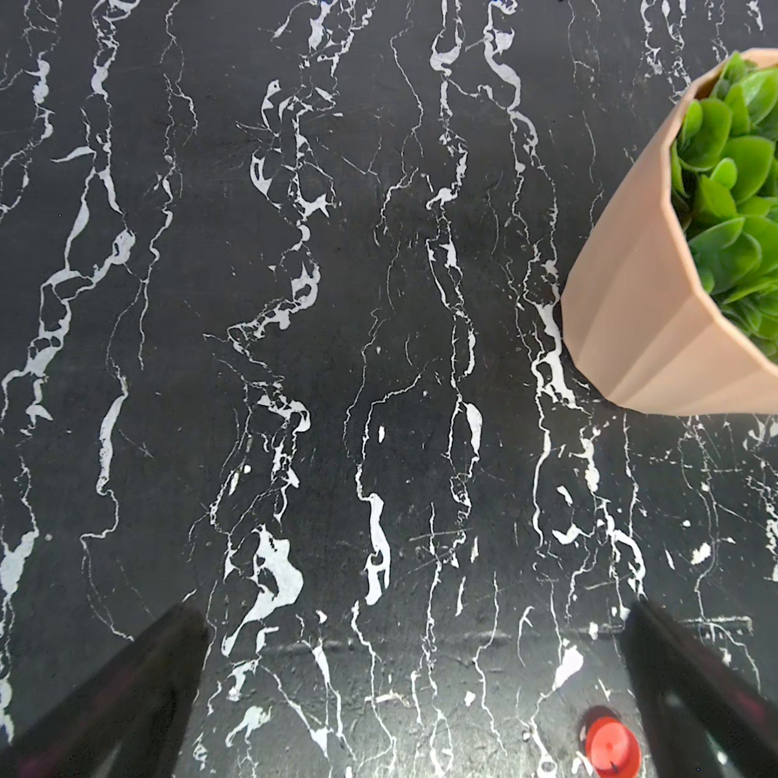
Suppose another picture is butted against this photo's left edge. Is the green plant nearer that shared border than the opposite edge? No.
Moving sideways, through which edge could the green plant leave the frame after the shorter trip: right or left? Right.
